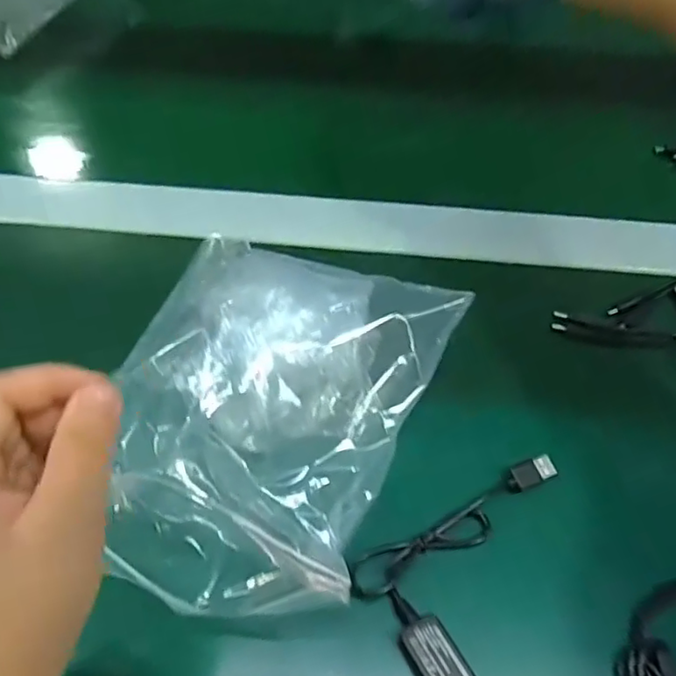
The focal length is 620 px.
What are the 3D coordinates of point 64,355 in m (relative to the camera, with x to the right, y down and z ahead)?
(-0.338, 0.021, 0.758)

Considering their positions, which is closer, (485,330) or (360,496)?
(360,496)

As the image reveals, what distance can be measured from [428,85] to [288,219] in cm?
24.4

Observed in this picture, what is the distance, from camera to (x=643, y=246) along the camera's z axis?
1.578 ft

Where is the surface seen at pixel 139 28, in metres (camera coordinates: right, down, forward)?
(-0.246, -0.382, 0.775)

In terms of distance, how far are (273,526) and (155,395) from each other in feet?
0.320

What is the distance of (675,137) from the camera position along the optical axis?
1.840ft

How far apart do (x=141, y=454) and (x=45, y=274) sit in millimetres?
490

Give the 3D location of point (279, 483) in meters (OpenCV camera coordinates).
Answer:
(-0.033, 0.081, 0.344)

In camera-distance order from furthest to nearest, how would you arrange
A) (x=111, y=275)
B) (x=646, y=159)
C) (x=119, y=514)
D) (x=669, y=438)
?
(x=111, y=275), (x=646, y=159), (x=669, y=438), (x=119, y=514)

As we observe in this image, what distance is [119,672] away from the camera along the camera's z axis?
310 mm

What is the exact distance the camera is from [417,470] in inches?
14.12

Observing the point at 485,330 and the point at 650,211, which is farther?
the point at 650,211

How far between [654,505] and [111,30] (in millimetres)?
754

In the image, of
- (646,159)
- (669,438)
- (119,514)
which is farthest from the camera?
(646,159)

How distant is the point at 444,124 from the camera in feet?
1.908

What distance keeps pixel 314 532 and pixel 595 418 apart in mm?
190

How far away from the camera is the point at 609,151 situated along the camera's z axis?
24.84 inches

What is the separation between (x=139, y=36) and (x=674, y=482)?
29.69 inches

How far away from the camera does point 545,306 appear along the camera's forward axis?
42.7 cm

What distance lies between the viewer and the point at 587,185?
66.6 centimetres

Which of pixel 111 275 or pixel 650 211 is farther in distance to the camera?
pixel 111 275

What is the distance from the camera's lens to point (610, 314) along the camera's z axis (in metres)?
0.429
